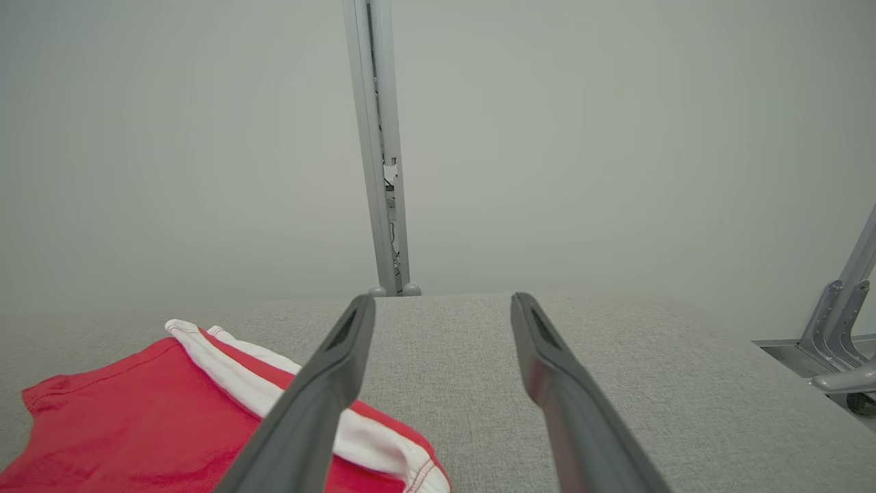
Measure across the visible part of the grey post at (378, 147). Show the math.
Actual size ≈ 7.1 cm
Endpoints: (361, 149), (400, 145)
Size in the image = sqrt((400 - 361)^2 + (149 - 145)^2) = 39 px
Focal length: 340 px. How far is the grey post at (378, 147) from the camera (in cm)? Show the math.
Depth = focal length * actual size / size in the image = 340 * 7.1 / 39 = 61.9 cm
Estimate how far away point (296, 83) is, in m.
0.57
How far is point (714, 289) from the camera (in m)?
0.74
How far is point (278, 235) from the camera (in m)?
0.68
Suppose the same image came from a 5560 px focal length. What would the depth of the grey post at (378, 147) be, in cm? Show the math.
Depth = focal length * actual size / size in the image = 5560 * 7.1 / 39 = 1012.2 cm
